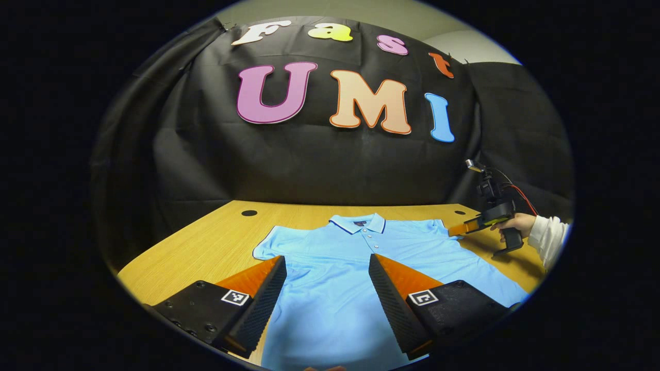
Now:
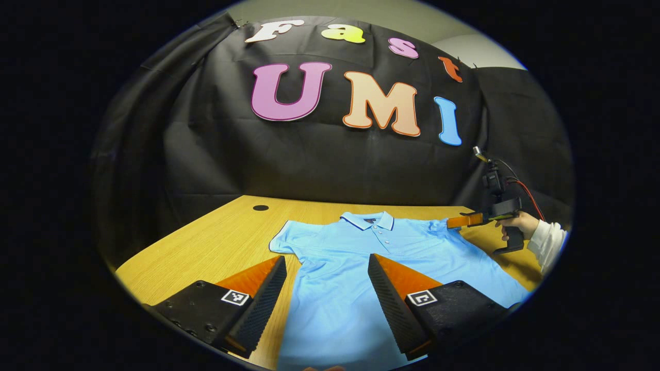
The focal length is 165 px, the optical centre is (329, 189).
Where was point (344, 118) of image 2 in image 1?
[331, 118]
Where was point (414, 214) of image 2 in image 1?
[408, 214]
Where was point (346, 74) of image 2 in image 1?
[333, 73]
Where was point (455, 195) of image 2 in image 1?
[450, 192]
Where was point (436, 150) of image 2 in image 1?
[428, 147]
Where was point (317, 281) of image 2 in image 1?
[300, 289]
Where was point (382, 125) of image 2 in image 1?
[371, 124]
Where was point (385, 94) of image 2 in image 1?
[374, 91]
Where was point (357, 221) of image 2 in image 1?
[346, 224]
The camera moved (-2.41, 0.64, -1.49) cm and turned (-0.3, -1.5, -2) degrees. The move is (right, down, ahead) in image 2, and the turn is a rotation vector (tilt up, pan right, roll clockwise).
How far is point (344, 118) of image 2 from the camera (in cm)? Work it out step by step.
Same point in image 1: (331, 118)
Lens distortion: too large to triangulate
Depth by eye ≈ 55.2 cm
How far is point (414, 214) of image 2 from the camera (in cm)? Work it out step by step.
Same point in image 1: (408, 214)
Lens distortion: too large to triangulate
Depth by eye ≈ 52.1 cm
